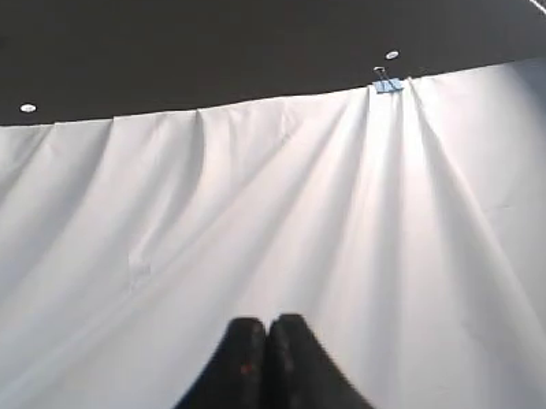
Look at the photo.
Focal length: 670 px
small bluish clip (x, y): (x=386, y=84)
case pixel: Not in view
